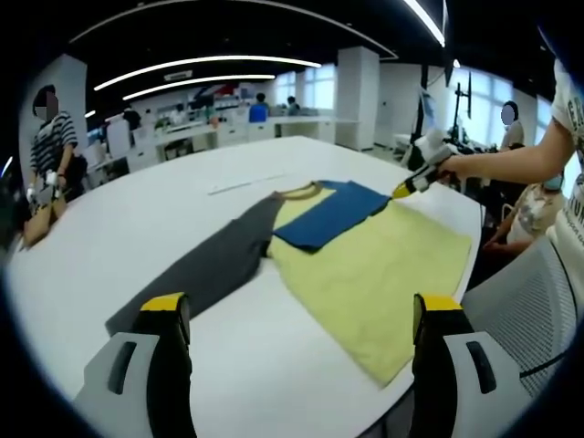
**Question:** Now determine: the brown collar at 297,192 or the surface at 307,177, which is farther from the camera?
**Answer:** the surface at 307,177

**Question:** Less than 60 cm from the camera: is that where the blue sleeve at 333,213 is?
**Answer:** yes

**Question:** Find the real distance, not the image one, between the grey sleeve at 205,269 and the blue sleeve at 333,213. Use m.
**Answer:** around 0.266 m

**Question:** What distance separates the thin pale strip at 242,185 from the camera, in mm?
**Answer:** around 529 mm

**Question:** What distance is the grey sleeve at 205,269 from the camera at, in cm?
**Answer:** around 26.2 cm

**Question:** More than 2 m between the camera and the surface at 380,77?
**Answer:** yes

